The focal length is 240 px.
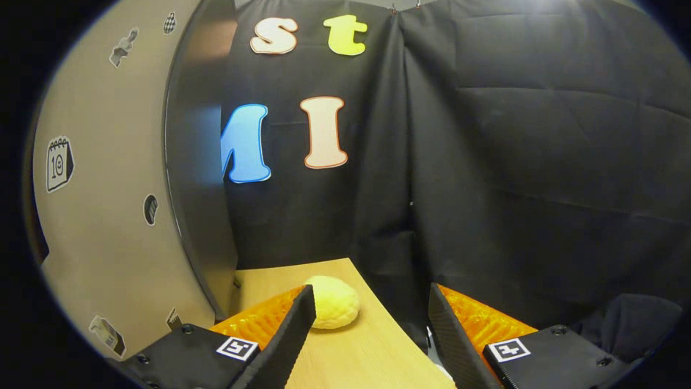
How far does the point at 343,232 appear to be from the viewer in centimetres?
98.2

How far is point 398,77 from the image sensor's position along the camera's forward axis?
837mm

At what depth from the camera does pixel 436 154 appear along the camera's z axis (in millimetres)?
749

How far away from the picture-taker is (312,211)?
2.989 ft

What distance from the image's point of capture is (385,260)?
998 millimetres

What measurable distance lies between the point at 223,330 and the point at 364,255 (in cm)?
98.4

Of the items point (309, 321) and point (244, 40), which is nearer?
point (309, 321)

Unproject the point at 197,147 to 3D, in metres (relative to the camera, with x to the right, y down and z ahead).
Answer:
(-0.295, -0.101, 0.390)

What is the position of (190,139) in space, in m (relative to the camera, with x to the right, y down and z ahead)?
(-0.283, -0.109, 0.347)

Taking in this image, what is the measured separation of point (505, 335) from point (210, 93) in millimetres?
621

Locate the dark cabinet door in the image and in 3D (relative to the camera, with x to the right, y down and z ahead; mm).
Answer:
(196, 165), at (-291, -62, 389)

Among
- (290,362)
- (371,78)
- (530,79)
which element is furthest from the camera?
(371,78)

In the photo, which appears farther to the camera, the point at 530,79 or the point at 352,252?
the point at 352,252

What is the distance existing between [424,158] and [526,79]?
1.541 feet

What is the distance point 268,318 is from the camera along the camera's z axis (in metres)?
0.099

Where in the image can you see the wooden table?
[351, 372]

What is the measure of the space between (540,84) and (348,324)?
0.881m

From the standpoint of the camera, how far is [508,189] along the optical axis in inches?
22.07

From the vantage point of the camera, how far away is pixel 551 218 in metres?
0.458
